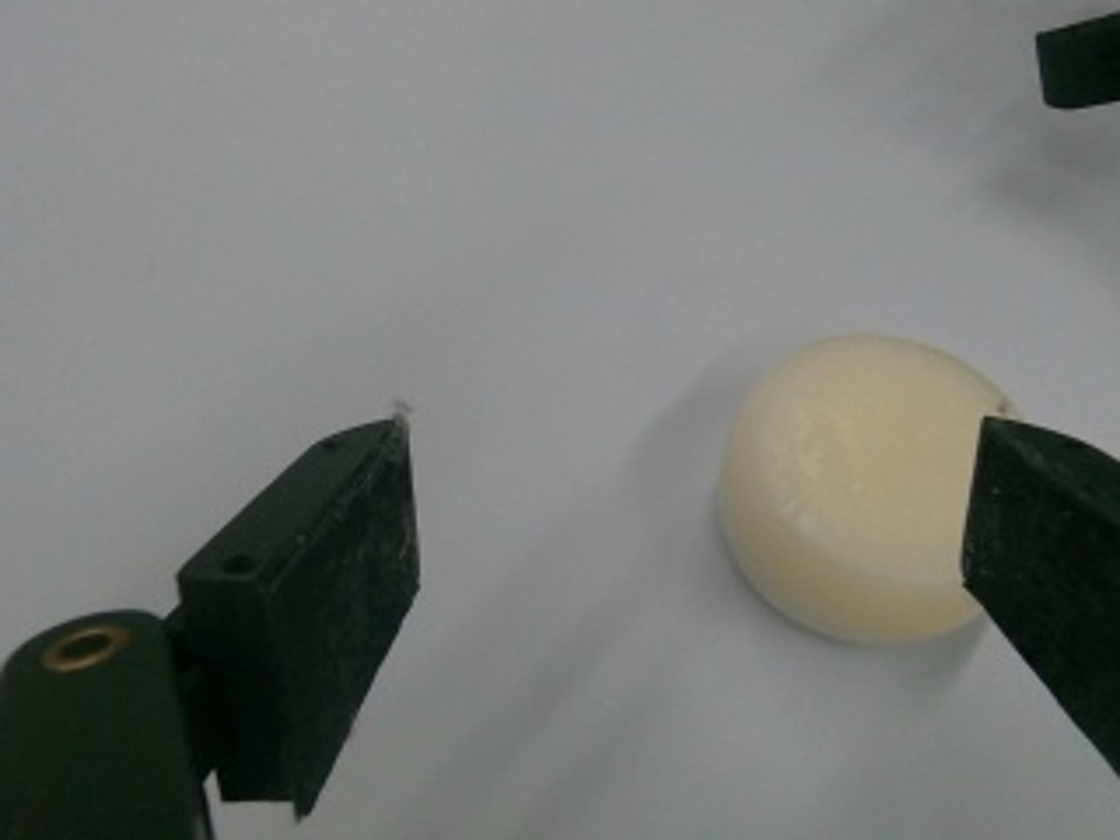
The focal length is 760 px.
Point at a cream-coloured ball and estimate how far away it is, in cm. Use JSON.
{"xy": [845, 467], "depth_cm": 15.3}
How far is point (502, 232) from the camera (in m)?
0.229
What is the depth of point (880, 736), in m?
0.158
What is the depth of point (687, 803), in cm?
15.0
